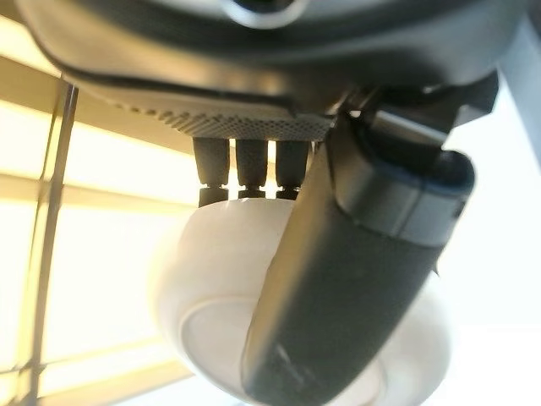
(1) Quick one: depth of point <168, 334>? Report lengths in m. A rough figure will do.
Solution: 0.11
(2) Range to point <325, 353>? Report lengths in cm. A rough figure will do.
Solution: 7
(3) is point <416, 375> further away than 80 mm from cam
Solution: Yes.
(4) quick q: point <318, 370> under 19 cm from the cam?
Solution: Yes.
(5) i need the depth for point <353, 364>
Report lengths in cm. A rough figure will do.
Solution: 8
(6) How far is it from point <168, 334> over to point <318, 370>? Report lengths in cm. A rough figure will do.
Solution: 7
